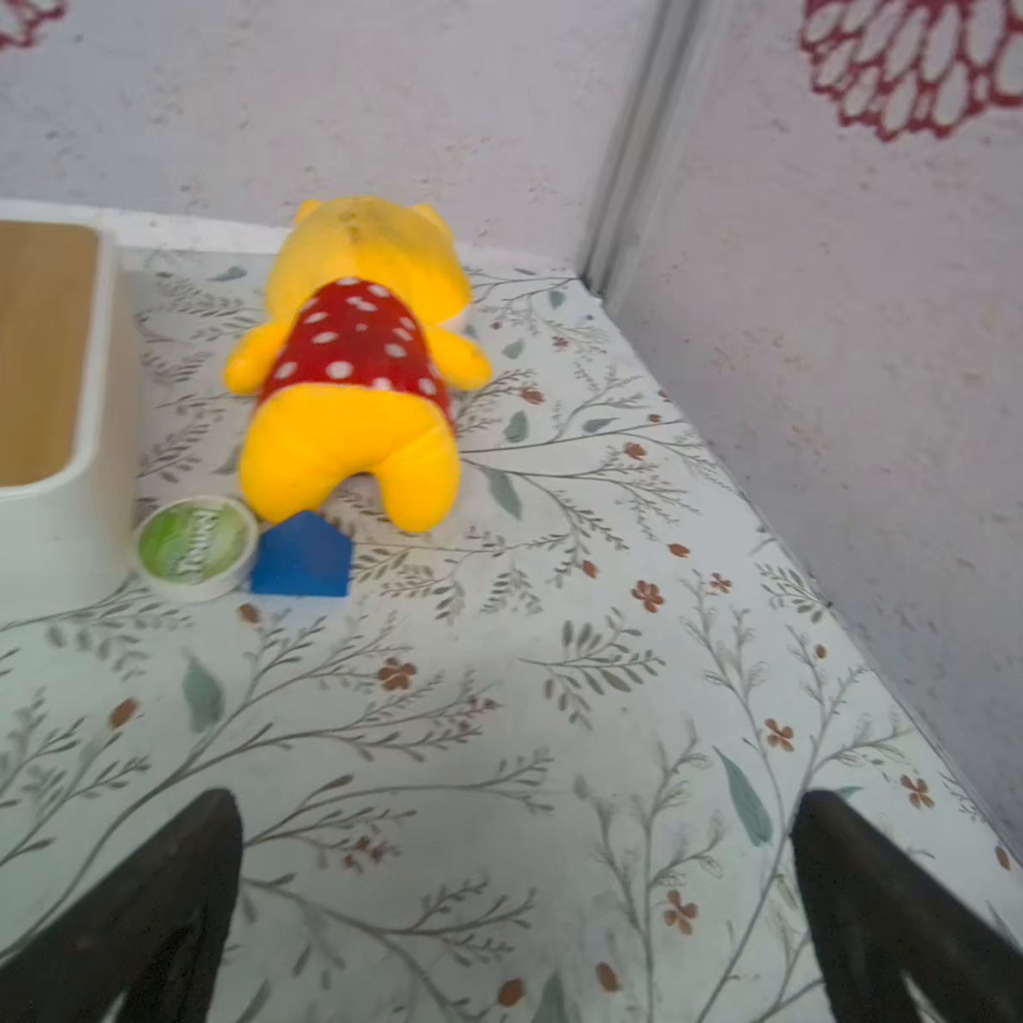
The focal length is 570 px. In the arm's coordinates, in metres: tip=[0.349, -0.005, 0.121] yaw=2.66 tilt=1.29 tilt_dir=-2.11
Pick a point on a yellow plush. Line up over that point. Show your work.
Yellow plush: pixel (355, 371)
Where the gripper would land: (450, 976)
Error right in the image ≈ -0.064 m
Error up in the image ≈ 0.177 m
Image right, in the arm's axes = (cos(yaw), sin(yaw)) = (cos(2.66), sin(2.66)) = (-0.886, 0.463)
Image up, in the arm's axes = (-sin(yaw), cos(yaw)) = (-0.463, -0.886)
Move = error right × image right + error up × image up = -0.064 × (-0.886, 0.463) + 0.177 × (-0.463, -0.886) = (-0.025, -0.186) m
New position = tip + move = (0.349, -0.005) + (-0.025, -0.186) = (0.324, -0.191) m
Distance to move = √((-0.025)² + (-0.186)²) = 0.188 m
Lined up before the move (within 0.02 m)? 0.188 ≥ 0.02, so no
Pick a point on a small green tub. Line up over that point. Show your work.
Small green tub: pixel (196, 538)
Where the gripper would land: (450, 976)
Error right in the image ≈ -0.121 m
Error up in the image ≈ 0.130 m
Image right, in the arm's axes = (cos(yaw), sin(yaw)) = (cos(2.66), sin(2.66)) = (-0.886, 0.463)
Image up, in the arm's axes = (-sin(yaw), cos(yaw)) = (-0.463, -0.886)
Move = error right × image right + error up × image up = -0.121 × (-0.886, 0.463) + 0.130 × (-0.463, -0.886) = (0.047, -0.171) m
New position = tip + move = (0.349, -0.005) + (0.047, -0.171) = (0.396, -0.176) m
Distance to move = √(0.047² + (-0.171)²) = 0.177 m
Lined up before the move (within 0.02 m)? 0.177 ≥ 0.02, so no
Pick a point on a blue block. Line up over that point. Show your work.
Blue block: pixel (301, 557)
Where the gripper would land: (450, 976)
Error right in the image ≈ -0.078 m
Error up in the image ≈ 0.131 m
Image right, in the arm's axes = (cos(yaw), sin(yaw)) = (cos(2.66), sin(2.66)) = (-0.886, 0.463)
Image up, in the arm's axes = (-sin(yaw), cos(yaw)) = (-0.463, -0.886)
Move = error right × image right + error up × image up = -0.078 × (-0.886, 0.463) + 0.131 × (-0.463, -0.886) = (0.008, -0.152) m
New position = tip + move = (0.349, -0.005) + (0.008, -0.152) = (0.357, -0.157) m
Distance to move = √(0.008² + (-0.152)²) = 0.152 m
Lined up before the move (within 0.02 m)? 0.152 ≥ 0.02, so no
